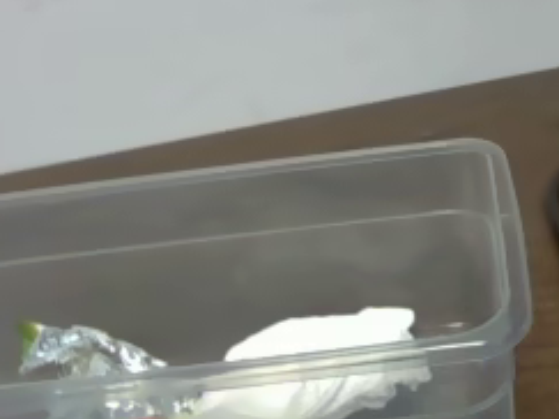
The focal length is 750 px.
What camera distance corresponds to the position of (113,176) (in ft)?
1.98

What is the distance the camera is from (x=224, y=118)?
0.63m

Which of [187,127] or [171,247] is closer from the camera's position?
[171,247]

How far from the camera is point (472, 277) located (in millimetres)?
335

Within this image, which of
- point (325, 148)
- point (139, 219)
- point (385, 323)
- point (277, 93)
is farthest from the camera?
point (277, 93)

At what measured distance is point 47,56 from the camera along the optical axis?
0.61 metres

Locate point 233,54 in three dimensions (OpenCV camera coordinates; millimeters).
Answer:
(-33, -120, 600)

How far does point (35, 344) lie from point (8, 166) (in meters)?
0.34

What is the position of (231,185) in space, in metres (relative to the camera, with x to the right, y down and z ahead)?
(-0.019, -0.011, 0.341)

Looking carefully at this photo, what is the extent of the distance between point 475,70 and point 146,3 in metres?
0.26

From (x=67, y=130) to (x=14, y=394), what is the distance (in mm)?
419

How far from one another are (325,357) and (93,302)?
19.8cm

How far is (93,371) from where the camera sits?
1.117ft

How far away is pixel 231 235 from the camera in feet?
1.16

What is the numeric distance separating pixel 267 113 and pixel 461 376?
1.408ft

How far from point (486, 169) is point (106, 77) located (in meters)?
0.39

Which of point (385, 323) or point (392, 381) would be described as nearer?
point (392, 381)

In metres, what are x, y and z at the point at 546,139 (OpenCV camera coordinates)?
(0.182, -0.048, 0.490)

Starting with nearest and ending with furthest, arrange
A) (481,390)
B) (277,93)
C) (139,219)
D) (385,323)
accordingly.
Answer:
1. (481,390)
2. (385,323)
3. (139,219)
4. (277,93)

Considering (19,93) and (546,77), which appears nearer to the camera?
(546,77)

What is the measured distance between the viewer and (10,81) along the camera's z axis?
0.62 meters

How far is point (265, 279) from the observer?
36.7 centimetres

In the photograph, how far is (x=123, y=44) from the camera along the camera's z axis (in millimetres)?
601
